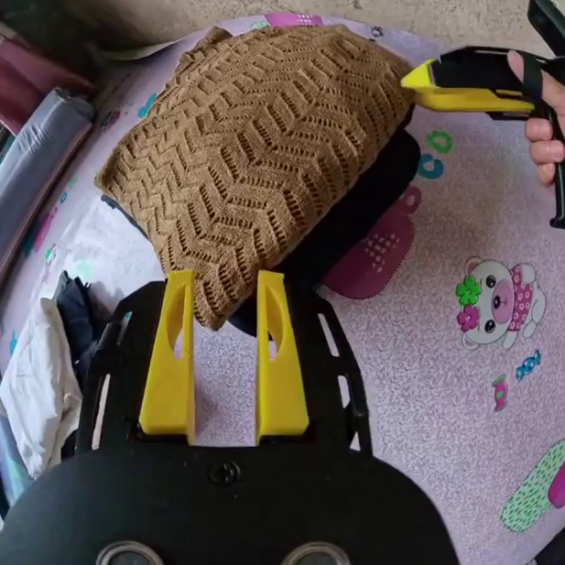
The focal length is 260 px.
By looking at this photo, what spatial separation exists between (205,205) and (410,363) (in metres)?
0.293

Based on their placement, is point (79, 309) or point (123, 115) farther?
point (123, 115)

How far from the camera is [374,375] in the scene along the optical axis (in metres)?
0.306

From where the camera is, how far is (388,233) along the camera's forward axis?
13.10 inches

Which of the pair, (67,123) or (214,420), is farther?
(67,123)

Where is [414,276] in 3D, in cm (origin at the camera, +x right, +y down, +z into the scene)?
(17.1, -0.7, 31.4)

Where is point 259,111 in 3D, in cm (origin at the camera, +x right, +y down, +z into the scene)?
(-1.4, -14.8, 19.4)

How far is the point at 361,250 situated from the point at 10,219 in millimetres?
1112

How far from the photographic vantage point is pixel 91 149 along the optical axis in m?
0.615

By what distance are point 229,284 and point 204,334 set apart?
22.1 cm

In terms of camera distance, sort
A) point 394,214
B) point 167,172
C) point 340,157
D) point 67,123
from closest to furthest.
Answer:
point 340,157 → point 167,172 → point 394,214 → point 67,123

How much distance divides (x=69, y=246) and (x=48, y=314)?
0.309 m

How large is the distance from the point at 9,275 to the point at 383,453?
1353 mm

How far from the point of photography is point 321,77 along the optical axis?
0.181m

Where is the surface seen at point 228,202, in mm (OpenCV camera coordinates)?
(-42, -64, 198)

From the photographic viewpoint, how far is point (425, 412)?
0.912ft

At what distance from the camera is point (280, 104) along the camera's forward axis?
188 mm

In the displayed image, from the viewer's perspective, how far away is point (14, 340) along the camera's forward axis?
1.942 ft

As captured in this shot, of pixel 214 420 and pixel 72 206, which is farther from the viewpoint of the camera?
pixel 72 206

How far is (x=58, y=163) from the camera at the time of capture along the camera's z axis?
23.90 inches

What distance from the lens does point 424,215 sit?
1.056ft

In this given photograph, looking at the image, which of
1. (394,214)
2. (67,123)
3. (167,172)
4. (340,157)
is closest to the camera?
(340,157)

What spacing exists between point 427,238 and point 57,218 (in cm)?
97.4
